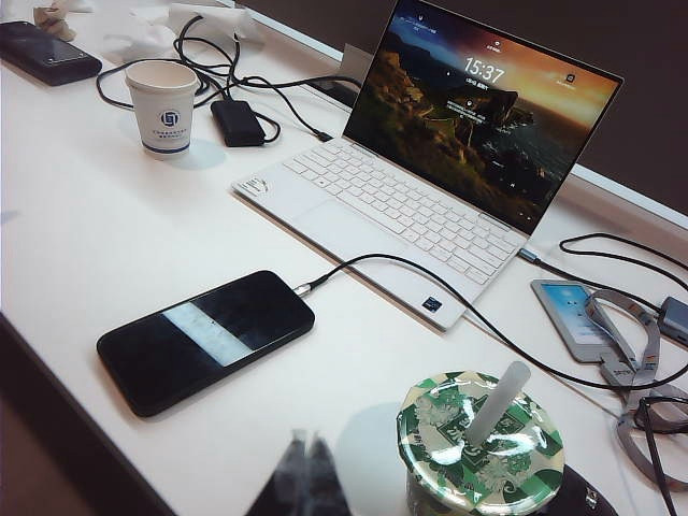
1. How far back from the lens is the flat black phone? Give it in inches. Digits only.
15.6
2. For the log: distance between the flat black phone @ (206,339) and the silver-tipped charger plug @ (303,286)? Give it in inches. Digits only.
4.2
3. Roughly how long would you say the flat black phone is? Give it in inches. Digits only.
6.3
